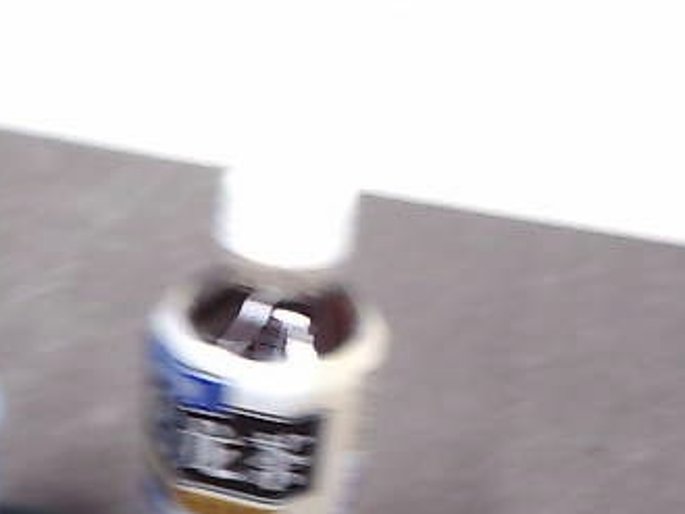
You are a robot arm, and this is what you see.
Q: Depth to the dark tea bottle at 261,415, please. Measure in mm. Answer in a sentence.
A: I'd estimate 221 millimetres.
Q: How far from the camera would you say the point at 488,227 is? Measure in mm. Tell me briefly.
A: Estimated at 715 millimetres.
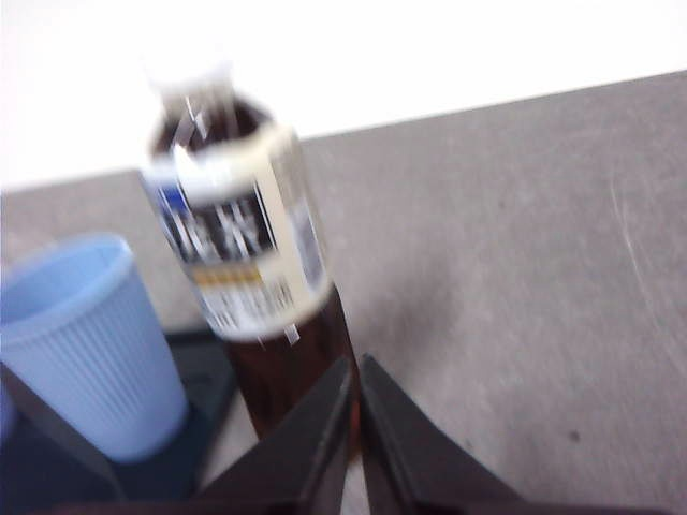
Q: Depth to the blue cup at 85,343, please. Measure in mm. Answer in a sentence.
A: I'd estimate 234 millimetres.
Q: How far from the camera would you say the dark bottle at 249,269 is? Measure in mm. Tell me briefly.
A: Estimated at 187 millimetres.
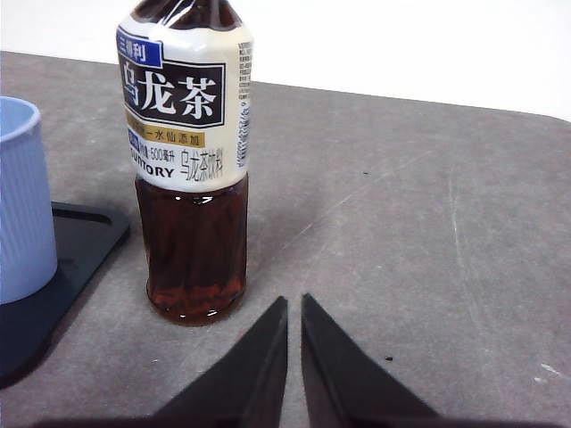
Q: Depth to the dark tea bottle at 189,169, please. Measure in mm. Answer in a sentence.
A: I'd estimate 190 millimetres.
Q: How far from the camera would you say the point at 115,187 is? Measure in mm. Tell me briefly.
A: Estimated at 371 millimetres.
